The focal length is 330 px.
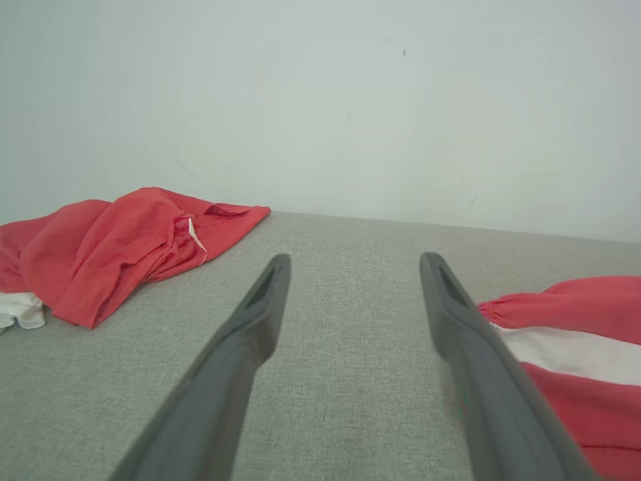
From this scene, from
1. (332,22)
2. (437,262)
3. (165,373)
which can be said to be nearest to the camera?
(437,262)

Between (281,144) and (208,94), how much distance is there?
0.152 meters

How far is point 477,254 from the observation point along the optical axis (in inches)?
15.00

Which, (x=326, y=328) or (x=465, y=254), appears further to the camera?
(x=465, y=254)

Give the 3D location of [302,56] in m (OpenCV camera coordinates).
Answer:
(-0.031, -0.315, 0.561)

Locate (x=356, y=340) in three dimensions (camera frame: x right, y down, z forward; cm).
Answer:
(2.9, 8.0, 25.4)

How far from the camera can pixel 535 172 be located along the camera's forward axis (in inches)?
23.29

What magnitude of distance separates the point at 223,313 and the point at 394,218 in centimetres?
45.6

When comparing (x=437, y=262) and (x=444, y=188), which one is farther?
(x=444, y=188)

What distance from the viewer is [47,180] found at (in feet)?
2.285

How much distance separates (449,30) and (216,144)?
45.7 centimetres

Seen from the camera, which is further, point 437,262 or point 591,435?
point 591,435

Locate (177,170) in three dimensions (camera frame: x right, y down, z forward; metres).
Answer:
(-0.281, -0.138, 0.662)

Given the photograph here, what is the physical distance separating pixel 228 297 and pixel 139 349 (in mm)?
80

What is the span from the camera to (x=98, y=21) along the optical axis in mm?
573

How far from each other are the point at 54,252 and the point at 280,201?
1.316ft

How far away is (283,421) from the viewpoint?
0.201m

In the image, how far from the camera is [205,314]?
0.282m

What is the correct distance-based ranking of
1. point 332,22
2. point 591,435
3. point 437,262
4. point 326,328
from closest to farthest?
point 437,262 → point 591,435 → point 326,328 → point 332,22

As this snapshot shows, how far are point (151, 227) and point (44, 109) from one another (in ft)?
1.628

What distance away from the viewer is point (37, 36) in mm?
591

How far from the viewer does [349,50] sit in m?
0.549

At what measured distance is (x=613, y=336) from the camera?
0.663 feet
